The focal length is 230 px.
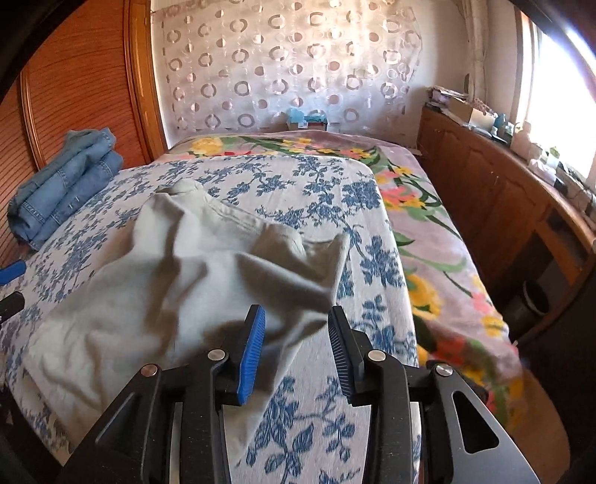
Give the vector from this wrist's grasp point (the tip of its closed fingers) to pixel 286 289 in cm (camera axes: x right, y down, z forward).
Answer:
(-0.7, -1.7, 0.2)

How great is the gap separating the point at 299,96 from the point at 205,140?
0.944 metres

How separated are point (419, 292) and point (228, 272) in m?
0.449

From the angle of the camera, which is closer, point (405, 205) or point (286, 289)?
point (286, 289)

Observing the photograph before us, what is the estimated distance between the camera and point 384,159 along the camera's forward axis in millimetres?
1002

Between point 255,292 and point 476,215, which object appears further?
point 476,215

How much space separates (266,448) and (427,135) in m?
2.070

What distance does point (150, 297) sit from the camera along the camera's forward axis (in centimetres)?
13.0

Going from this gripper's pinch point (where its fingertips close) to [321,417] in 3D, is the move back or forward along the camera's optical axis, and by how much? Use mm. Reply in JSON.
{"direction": "back", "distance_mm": 30}

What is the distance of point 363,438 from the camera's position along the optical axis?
0.292ft

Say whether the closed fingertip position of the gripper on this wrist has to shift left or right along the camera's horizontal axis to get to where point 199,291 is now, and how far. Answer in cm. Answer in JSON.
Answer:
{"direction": "left", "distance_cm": 5.4}

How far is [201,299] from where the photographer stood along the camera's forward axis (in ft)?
0.381

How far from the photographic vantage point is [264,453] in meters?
0.085

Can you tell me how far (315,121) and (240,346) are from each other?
1892 millimetres

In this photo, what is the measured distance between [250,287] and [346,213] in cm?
12.6

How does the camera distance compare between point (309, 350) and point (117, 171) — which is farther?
point (117, 171)

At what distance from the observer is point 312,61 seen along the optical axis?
1355mm

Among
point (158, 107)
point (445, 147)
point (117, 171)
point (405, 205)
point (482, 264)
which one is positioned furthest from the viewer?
point (158, 107)

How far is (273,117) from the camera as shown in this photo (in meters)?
1.725

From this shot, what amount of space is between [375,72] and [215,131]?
1483 mm

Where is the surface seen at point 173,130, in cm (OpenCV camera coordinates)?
(-121.3, -122.6, 180.1)

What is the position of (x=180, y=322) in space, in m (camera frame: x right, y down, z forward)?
(-0.060, 0.034, 0.106)

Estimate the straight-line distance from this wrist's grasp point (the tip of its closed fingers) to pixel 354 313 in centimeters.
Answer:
3.9

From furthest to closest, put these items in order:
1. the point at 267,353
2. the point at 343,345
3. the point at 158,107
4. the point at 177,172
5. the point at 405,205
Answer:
the point at 158,107 → the point at 405,205 → the point at 177,172 → the point at 267,353 → the point at 343,345

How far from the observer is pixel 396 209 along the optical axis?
2.255 feet

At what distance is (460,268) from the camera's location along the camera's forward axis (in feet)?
1.649

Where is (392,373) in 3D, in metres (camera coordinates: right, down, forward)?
(0.032, 0.039, 0.066)
